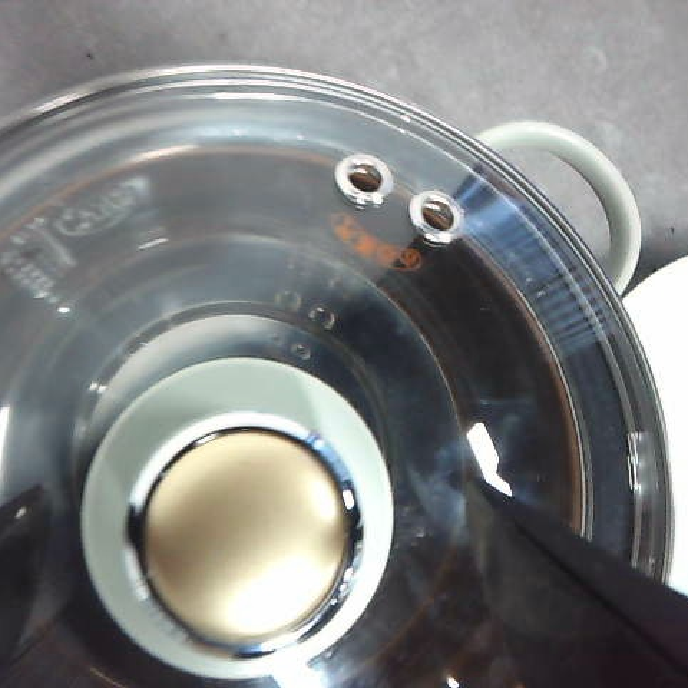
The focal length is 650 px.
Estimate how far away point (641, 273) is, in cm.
34.6
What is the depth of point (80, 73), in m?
0.335
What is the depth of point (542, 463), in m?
0.222
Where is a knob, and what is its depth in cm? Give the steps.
Pixel: (244, 529)
Endpoints: (169, 611), (320, 460)
Span in the image = sqrt((320 - 169)**2 + (611 - 460)**2) = 214 px
Real span ~ 4.0 cm
Distance from the camera = focal length * real span / span in the image = 650 * 4.0 / 214 = 12.1 cm
